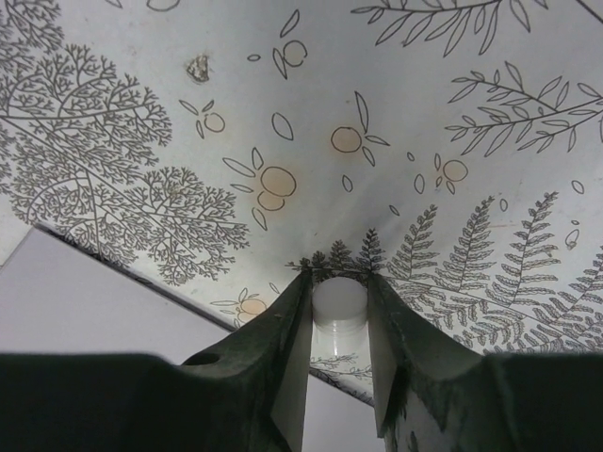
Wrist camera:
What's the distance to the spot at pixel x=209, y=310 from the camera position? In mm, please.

163 mm from the camera.

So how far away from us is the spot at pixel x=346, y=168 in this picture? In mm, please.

Roughly 118 mm.

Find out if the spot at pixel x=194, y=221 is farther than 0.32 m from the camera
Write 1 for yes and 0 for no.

0

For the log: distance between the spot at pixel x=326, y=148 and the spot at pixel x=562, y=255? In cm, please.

It comes to 9.5 cm.

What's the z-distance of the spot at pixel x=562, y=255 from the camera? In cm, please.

That's 13.6 cm.

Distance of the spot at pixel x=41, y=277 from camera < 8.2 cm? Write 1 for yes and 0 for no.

0

